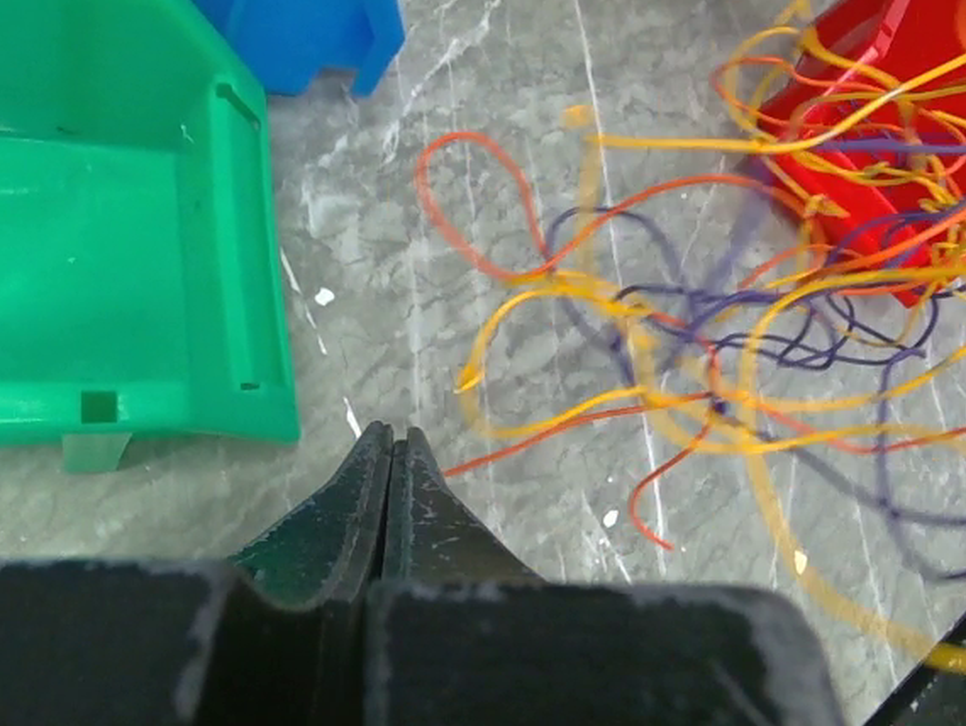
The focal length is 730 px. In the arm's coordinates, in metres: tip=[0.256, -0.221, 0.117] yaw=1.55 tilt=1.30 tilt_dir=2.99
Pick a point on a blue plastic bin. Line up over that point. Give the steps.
Blue plastic bin: at (297, 2)
Where the gripper would land: (271, 513)
Offset right in the picture ≈ -0.023 m, ignoring height (the point only appears right of the landing spot because of the viewpoint)
Offset up in the picture ≈ 0.146 m
Picture right, in the arm's axes = (cos(yaw), sin(yaw)) = (cos(1.55), sin(1.55)) = (0.021, 1.000)
Picture up, in the arm's axes = (-sin(yaw), cos(yaw)) = (-1.000, 0.021)
Move = offset right × picture right + offset up × picture up = -0.023 × (0.021, 1.000) + 0.146 × (-1.000, 0.021) = (-0.146, -0.020) m
New position = tip + move = (0.256, -0.221) + (-0.146, -0.020) = (0.110, -0.241) m
Distance to move = √((-0.146)² + (-0.020)²) = 0.147 m
Lined up to begin with (within 0.02 m)? 0.147 ≥ 0.02, so no
